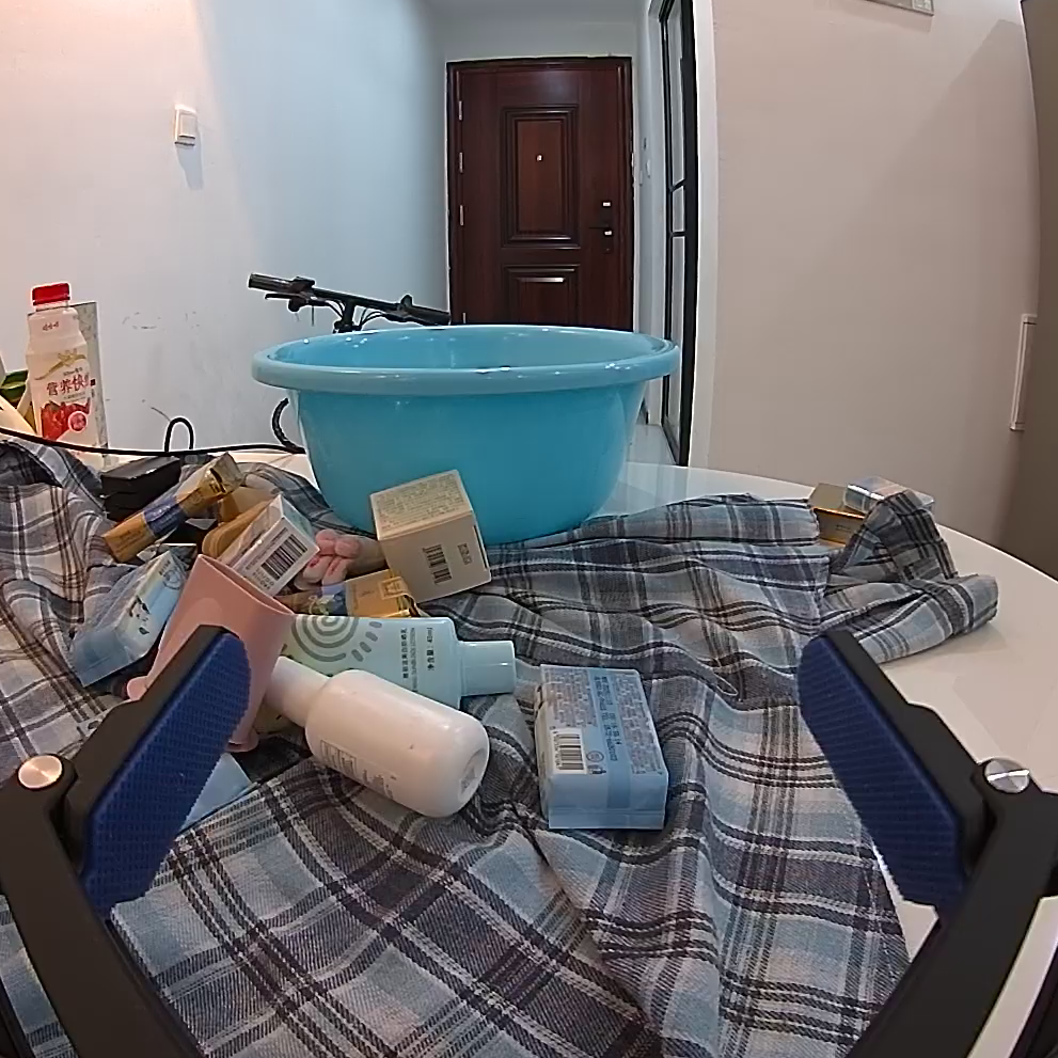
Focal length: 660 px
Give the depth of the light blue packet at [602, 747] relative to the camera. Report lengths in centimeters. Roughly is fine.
21 centimeters
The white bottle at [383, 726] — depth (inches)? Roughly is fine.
8 inches
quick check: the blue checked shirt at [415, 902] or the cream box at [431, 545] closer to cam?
the blue checked shirt
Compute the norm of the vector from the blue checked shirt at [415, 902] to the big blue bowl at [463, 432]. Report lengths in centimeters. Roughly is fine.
24 centimeters
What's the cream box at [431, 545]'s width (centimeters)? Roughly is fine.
5 centimeters
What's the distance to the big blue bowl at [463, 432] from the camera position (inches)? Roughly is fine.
14 inches
